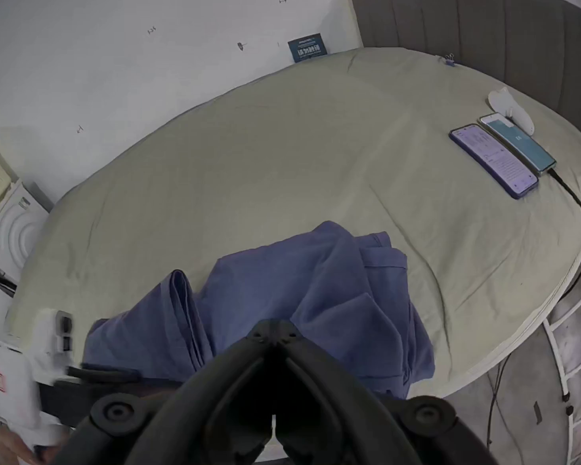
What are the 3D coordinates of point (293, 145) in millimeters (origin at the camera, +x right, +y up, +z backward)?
(7, 158, -390)

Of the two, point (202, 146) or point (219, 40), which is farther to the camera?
point (219, 40)

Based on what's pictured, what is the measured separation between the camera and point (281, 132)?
0.436 metres

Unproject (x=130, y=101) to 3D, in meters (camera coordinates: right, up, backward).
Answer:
(-0.790, 0.647, -0.802)

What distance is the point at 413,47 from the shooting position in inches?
20.97

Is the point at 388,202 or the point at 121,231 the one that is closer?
the point at 388,202

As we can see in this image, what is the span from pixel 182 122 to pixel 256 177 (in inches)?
26.52

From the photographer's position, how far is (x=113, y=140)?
0.899 metres

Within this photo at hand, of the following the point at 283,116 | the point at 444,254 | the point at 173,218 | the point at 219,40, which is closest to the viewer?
the point at 444,254

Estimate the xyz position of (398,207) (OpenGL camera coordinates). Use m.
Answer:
(0.132, 0.029, -0.254)

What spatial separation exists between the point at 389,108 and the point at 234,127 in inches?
14.82

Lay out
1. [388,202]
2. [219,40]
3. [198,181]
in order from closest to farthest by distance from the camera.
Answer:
[388,202] < [198,181] < [219,40]

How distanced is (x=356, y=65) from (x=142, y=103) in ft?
3.245

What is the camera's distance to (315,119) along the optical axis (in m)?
0.429

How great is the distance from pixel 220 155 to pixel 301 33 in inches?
35.34

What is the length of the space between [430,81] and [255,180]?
0.492 metres

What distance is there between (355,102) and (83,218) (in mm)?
882

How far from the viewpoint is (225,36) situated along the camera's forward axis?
740mm

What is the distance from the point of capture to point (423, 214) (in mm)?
238

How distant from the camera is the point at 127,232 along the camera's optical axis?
0.388m

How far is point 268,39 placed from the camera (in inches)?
31.56

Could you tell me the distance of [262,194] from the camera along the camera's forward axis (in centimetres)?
33.4

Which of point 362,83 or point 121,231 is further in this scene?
point 362,83
